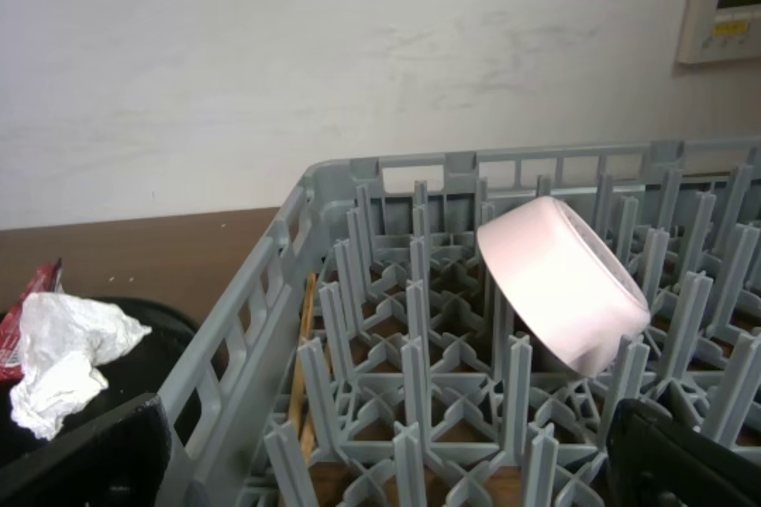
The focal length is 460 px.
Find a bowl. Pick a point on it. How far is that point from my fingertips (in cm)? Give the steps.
Where the fingertips would meet: pixel (381, 419), depth: about 9.5 cm
Bowl: pixel (565, 286), depth: about 25.6 cm
Ahead = object depth - fingertip depth = 25.6 - 9.5 = 16.1 cm
Right of the fingertips: about 10.3 cm
Down from the fingertips: about -1.5 cm
Total distance = sqrt(ahead^2 + right^2 + down^2) = sqrt(16.1^2 + 10.3^2 + (-1.5)^2) = 19.2 cm
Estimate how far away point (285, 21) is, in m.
0.536
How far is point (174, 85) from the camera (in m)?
0.571
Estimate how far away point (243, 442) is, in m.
0.259
